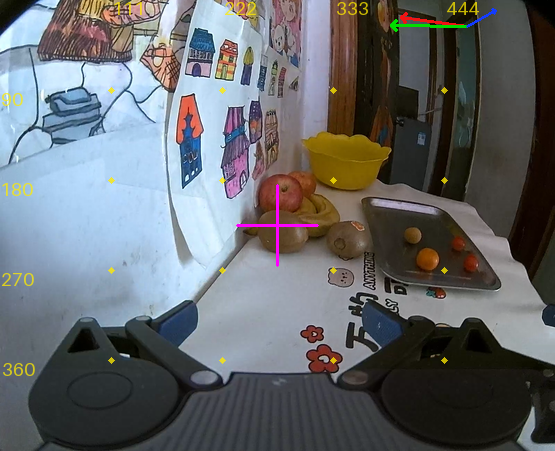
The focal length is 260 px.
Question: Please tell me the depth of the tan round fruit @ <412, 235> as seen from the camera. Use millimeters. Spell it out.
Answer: three hundred seventy-three millimetres

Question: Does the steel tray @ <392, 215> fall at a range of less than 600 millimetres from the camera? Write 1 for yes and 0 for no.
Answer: 1

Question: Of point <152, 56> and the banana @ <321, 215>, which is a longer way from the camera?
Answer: the banana @ <321, 215>

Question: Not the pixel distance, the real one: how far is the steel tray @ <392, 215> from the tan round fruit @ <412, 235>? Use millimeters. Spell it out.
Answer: one hundred thirteen millimetres

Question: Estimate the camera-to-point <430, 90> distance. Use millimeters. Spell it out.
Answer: one thousand eight hundred forty-three millimetres

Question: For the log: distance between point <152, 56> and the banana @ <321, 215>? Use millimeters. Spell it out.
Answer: three hundred one millimetres

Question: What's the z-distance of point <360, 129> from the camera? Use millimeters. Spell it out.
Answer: eight hundred seventy-one millimetres

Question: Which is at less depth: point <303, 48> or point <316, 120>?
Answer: point <303, 48>

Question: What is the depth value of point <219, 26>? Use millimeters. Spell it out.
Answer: one hundred eighty-one millimetres

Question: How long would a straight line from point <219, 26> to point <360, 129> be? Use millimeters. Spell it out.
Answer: eight hundred nine millimetres

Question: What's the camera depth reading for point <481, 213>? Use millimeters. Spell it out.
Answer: one thousand two hundred thirty-eight millimetres

